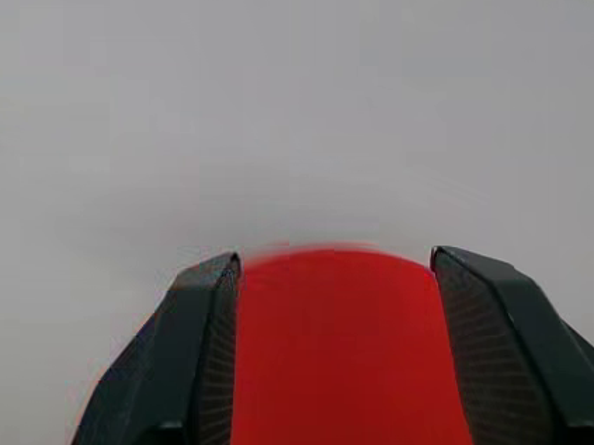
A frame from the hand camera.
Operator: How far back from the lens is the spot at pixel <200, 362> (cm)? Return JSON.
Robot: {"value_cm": 6.6}
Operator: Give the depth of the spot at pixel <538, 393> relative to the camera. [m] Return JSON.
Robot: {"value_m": 0.064}
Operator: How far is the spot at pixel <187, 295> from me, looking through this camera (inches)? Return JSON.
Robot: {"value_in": 3.0}
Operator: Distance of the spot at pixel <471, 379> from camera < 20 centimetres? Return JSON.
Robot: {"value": true}
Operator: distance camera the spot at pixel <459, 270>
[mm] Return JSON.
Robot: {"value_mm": 89}
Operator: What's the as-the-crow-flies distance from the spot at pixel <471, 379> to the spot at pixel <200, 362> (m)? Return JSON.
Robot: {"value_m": 0.042}
